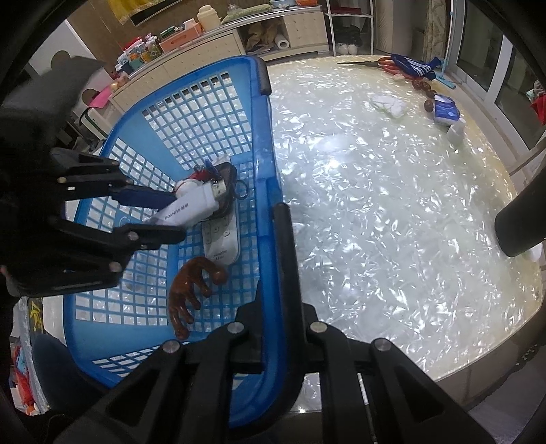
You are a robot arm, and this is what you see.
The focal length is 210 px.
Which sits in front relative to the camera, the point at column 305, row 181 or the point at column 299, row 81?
the point at column 305, row 181
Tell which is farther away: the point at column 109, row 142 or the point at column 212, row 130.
the point at column 212, row 130
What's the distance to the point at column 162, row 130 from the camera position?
210 mm
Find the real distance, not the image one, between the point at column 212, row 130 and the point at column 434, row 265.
309 mm
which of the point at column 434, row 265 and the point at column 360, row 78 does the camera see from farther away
the point at column 360, row 78
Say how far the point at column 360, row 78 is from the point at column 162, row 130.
372 mm
